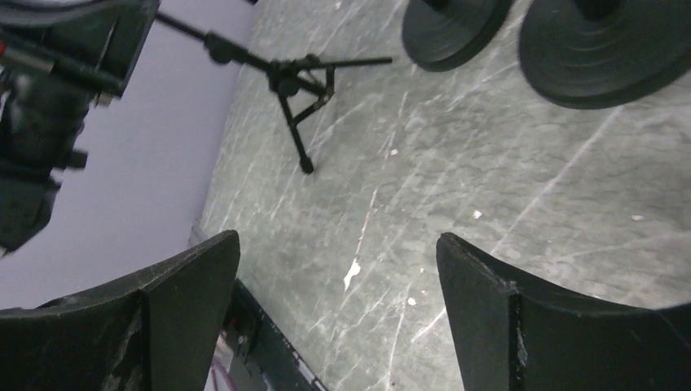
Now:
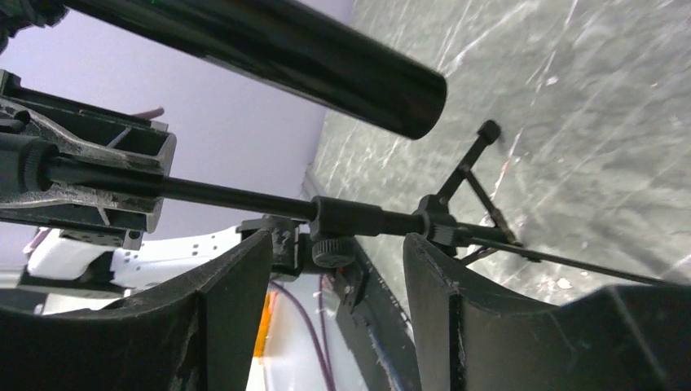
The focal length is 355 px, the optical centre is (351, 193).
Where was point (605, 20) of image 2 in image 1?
[421, 114]
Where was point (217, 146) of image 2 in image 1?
[91, 204]
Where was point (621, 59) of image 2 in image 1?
[432, 140]
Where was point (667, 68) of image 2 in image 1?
[455, 149]
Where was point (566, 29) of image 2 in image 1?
[400, 117]
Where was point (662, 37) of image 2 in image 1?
[451, 129]
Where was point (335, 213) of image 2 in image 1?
moved
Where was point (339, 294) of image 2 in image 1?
[232, 346]
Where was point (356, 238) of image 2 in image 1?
[247, 287]
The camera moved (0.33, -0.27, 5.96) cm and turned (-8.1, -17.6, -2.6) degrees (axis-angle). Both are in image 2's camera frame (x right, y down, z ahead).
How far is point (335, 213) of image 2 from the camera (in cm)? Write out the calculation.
Same point in image 1: it moved, so can't triangulate
Depth by eye: about 19.2 cm
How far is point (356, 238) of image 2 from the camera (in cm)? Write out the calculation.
Same point in image 1: (247, 287)
Lens distortion: small
Corrected for the turn = (247, 287) rotated by (8.1, 17.6, 2.6) degrees = (357, 230)
Disparity in y = 230 - 238 = -8 px, too small to triangulate
Depth by eye: about 51.8 cm
